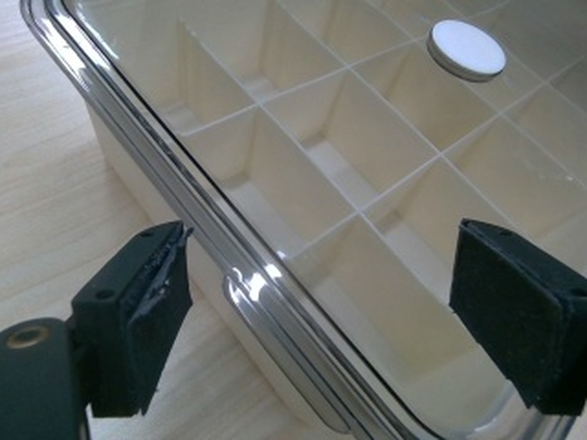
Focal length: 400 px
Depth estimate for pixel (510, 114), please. About 9.3 in
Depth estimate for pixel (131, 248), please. About 3.2 in
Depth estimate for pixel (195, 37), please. About 7.2 in
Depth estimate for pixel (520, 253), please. About 3.2 in
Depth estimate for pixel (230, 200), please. About 4.2 in
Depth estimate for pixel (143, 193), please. About 6.6 in
